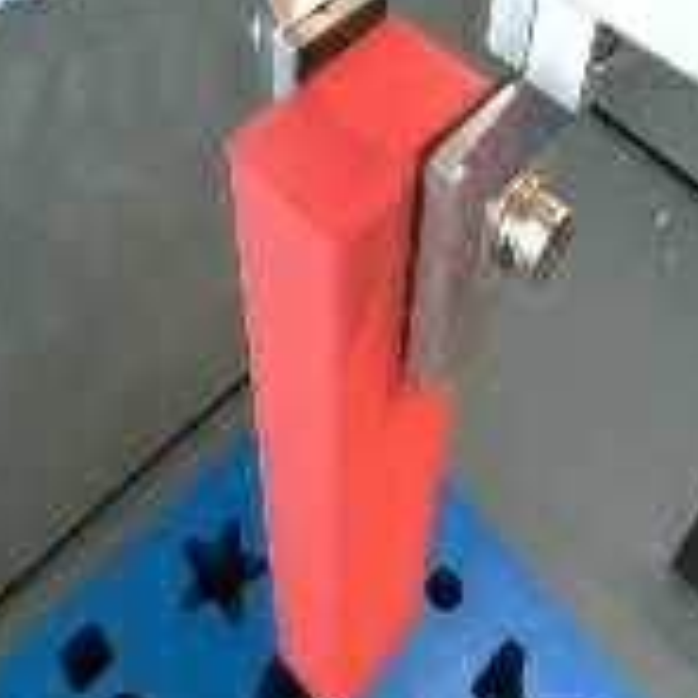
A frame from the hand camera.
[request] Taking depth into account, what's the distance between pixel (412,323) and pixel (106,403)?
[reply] about 33 centimeters
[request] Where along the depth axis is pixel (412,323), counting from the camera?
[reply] about 14 centimeters
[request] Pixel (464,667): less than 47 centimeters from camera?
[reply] yep
